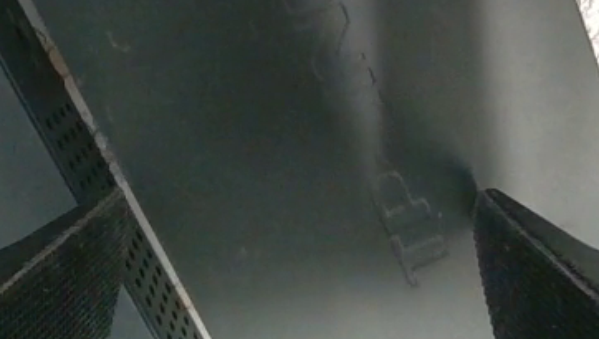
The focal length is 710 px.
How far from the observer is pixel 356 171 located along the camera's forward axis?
5.68 inches

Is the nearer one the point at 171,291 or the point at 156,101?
the point at 156,101

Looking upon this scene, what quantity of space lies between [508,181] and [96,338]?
85mm

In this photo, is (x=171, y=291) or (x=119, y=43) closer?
(x=119, y=43)

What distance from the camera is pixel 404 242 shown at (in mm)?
150

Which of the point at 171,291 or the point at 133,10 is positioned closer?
the point at 133,10

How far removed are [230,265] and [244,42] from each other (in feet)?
0.154

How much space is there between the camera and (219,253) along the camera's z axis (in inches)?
5.86

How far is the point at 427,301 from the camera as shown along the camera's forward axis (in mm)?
154

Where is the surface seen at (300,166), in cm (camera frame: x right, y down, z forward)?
(0.0, -0.1, 14.4)

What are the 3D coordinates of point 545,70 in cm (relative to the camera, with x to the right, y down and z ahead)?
(4.8, -2.0, 13.8)

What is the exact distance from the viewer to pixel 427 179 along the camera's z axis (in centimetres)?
14.5

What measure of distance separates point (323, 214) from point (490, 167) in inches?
1.39

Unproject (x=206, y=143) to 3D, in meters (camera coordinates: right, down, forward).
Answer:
(-0.018, -0.005, 0.141)

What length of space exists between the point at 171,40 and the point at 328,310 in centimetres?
6.6

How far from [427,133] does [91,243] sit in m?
0.067

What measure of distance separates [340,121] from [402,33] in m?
0.021

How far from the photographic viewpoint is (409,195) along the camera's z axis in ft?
0.480

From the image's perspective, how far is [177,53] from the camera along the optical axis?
0.134 meters

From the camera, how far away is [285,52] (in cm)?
13.5

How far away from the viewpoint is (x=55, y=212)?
0.140 metres
